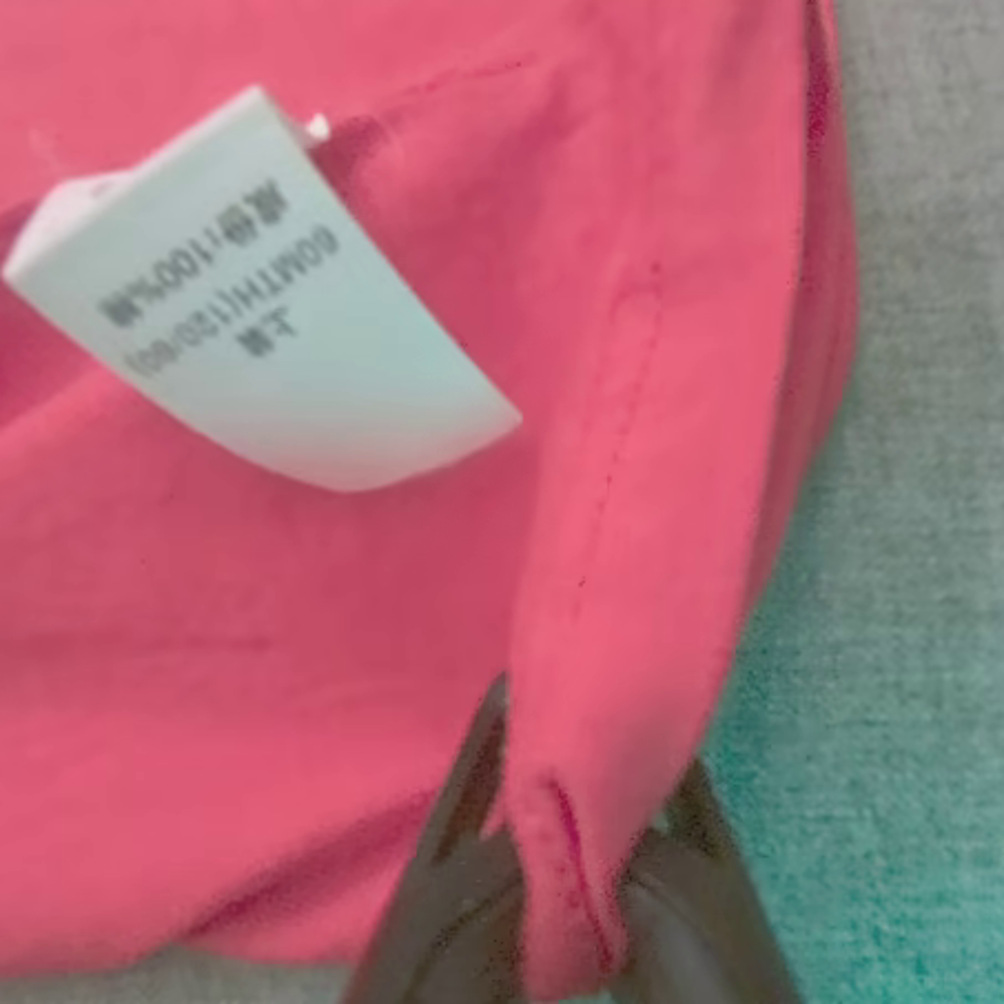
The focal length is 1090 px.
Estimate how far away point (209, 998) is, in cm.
10.5
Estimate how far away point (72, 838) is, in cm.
10.9
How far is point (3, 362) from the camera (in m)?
0.13
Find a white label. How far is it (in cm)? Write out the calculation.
Location: (260, 298)
Opposite edges: (131, 171), (369, 489)
Size in the image = √((369 − 131)² + (489 − 171)²) = 397 px
Actual size ≈ 3.5 cm
Distance from the camera = focal length × actual size / size in the image = 1090 × 3.5 / 397 = 9.6 cm
